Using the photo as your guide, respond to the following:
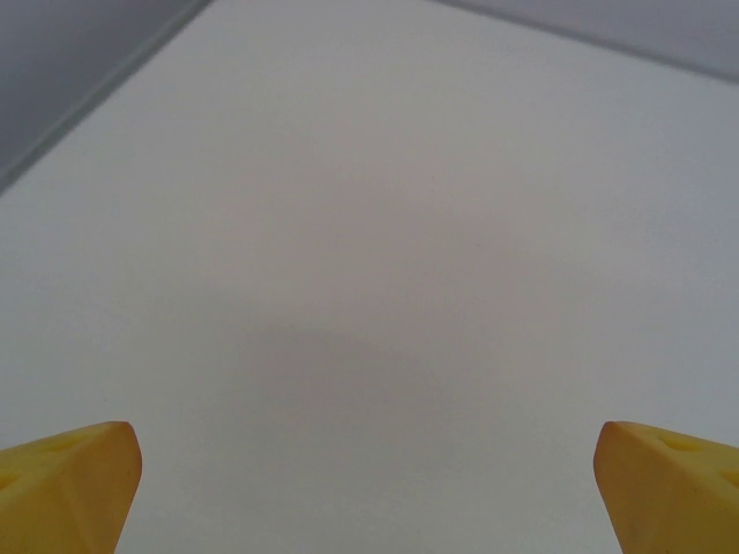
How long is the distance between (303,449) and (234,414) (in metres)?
0.033

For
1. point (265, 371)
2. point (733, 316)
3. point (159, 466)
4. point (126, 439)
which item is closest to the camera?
point (126, 439)

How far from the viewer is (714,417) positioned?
0.681ft

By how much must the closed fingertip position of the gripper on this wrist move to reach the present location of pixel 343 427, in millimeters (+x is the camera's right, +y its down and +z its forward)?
(-11, 30, 102)

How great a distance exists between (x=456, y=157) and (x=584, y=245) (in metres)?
0.094

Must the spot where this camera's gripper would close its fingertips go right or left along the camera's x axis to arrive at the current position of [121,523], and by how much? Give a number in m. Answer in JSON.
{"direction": "left", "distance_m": 0.050}

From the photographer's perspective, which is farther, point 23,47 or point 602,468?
point 23,47

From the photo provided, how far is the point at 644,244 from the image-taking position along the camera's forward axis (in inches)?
10.24

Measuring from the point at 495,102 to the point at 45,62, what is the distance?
1.000ft

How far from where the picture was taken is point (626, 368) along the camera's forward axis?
0.218 metres

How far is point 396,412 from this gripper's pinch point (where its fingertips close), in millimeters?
110

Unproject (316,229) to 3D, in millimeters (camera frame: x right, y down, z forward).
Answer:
(-27, -27, 251)

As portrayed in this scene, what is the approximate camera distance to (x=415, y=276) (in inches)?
9.40

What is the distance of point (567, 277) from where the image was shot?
0.244m

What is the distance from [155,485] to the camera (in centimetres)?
17.8

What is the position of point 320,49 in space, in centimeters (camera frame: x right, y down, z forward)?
(-3.4, -17.4, 34.4)

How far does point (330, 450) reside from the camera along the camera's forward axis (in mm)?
189

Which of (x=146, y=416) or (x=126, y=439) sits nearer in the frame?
(x=126, y=439)

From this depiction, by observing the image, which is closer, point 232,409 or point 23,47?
point 232,409

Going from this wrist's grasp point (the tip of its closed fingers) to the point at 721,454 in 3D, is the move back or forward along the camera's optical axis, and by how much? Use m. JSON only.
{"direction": "back", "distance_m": 0.018}

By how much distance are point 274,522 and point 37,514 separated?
4.86 inches

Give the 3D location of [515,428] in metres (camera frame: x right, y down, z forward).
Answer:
(0.066, 0.067, 0.199)

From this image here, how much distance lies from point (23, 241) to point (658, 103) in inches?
16.71

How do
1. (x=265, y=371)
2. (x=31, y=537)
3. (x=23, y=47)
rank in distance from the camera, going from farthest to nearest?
(x=23, y=47) → (x=265, y=371) → (x=31, y=537)

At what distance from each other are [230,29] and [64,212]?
198 mm

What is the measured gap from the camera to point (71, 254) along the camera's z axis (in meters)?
0.232

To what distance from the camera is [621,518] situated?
85 mm
